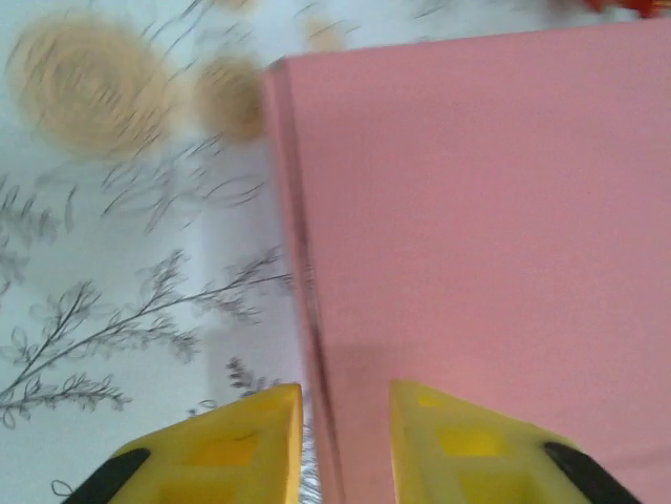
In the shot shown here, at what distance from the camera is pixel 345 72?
0.418 ft

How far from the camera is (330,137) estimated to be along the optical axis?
0.414ft

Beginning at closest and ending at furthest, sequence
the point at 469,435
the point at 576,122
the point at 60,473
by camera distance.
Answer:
the point at 469,435 < the point at 60,473 < the point at 576,122

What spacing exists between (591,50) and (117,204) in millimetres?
163

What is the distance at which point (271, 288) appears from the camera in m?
0.144

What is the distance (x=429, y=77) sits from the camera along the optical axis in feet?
0.429

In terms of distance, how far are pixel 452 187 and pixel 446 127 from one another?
19 mm

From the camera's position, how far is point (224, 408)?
7.8 centimetres

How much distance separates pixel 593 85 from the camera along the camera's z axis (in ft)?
0.457

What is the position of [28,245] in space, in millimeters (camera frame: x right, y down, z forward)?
(-83, -2, 108)

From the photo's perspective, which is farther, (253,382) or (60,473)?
(253,382)

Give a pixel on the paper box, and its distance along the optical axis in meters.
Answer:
(482, 210), 0.131 meters

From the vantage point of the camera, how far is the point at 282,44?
0.478ft

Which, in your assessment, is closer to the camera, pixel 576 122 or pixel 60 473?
pixel 60 473

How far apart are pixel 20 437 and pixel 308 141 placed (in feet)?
0.373

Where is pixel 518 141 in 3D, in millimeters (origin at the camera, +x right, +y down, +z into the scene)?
(59, -37, 134)

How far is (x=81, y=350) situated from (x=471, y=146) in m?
0.132

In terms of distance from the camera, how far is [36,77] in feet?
0.358
